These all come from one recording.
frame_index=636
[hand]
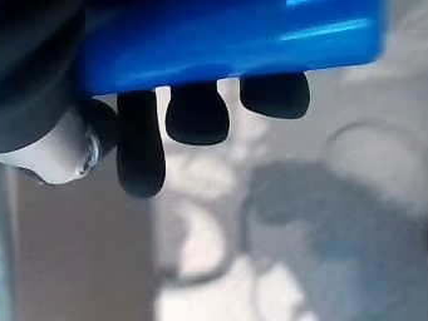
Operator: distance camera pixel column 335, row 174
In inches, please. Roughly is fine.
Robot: Roughly 19 inches.
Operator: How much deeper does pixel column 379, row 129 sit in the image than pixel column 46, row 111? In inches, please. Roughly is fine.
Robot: Roughly 15 inches farther from the camera.
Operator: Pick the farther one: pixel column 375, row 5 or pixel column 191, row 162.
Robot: I'd go with pixel column 191, row 162.
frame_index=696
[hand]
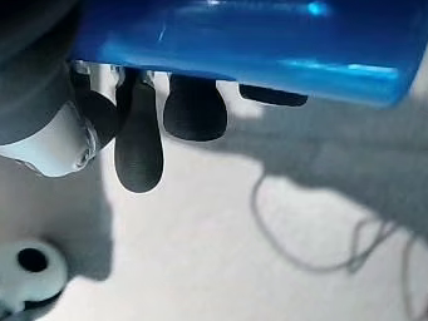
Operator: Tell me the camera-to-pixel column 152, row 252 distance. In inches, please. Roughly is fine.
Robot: 20 inches, roughly.
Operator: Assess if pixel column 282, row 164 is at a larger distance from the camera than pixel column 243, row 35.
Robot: Yes.
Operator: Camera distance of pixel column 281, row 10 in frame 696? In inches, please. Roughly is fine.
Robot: The camera is 3 inches from pixel column 281, row 10 in frame 696.
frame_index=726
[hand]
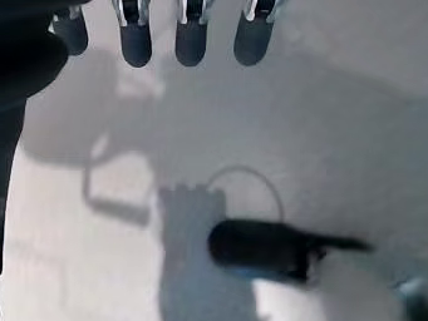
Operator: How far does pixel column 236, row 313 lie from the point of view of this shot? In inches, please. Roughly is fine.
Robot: Its depth is about 21 inches.
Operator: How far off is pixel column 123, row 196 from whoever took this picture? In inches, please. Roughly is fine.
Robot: I'd say 20 inches.
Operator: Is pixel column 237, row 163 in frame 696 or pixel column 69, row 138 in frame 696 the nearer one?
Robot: Pixel column 69, row 138 in frame 696 is nearer the lens.
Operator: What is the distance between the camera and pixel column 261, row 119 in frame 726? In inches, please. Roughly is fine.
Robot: The camera is 21 inches from pixel column 261, row 119 in frame 726.
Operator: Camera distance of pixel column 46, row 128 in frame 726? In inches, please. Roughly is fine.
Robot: I'd estimate 20 inches.
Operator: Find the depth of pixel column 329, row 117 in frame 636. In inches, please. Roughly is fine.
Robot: It's about 19 inches away.
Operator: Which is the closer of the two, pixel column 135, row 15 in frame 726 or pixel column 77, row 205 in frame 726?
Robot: Pixel column 135, row 15 in frame 726, I think.
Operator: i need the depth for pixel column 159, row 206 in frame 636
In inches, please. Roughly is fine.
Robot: The camera is 20 inches from pixel column 159, row 206 in frame 636.
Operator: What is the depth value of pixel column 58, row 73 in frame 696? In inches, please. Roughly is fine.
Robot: I'd estimate 3 inches.
